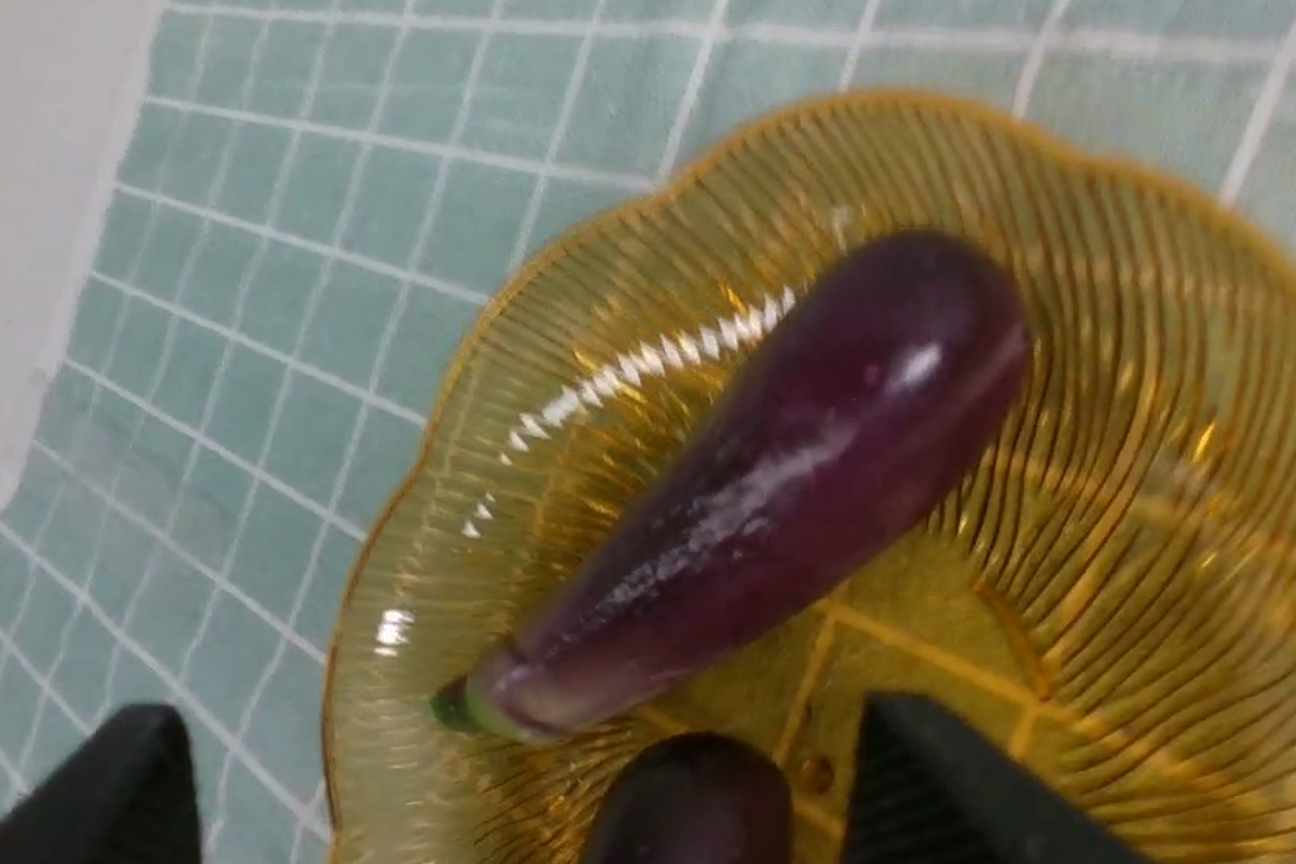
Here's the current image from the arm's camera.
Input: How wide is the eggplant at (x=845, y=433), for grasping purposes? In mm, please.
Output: About 38 mm, judging by the image.
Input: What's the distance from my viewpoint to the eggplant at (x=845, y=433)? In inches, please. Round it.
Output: I'd say 10 in.
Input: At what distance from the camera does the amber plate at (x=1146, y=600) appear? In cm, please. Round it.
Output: 25 cm, roughly.
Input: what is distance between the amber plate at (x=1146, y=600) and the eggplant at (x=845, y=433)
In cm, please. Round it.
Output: Looks like 6 cm.
